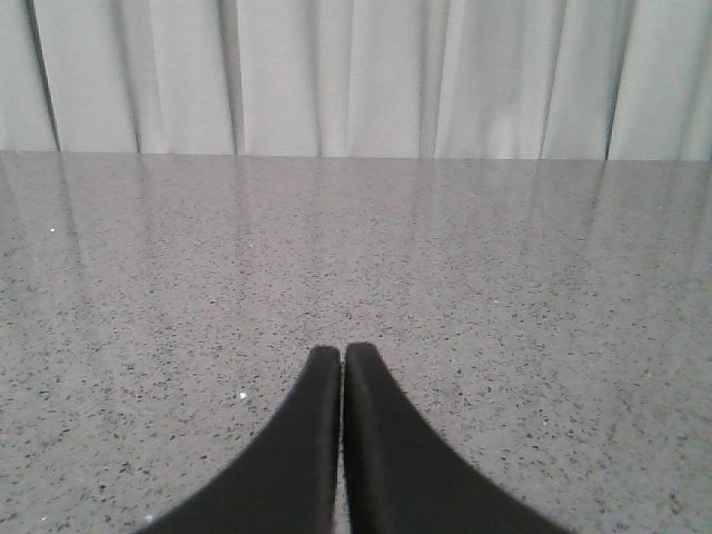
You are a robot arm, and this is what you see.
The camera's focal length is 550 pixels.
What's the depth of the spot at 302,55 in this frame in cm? 70.6 cm
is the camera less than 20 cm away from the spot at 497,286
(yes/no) no
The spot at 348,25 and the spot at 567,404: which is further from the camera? the spot at 348,25
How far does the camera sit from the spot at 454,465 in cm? 7.3 cm
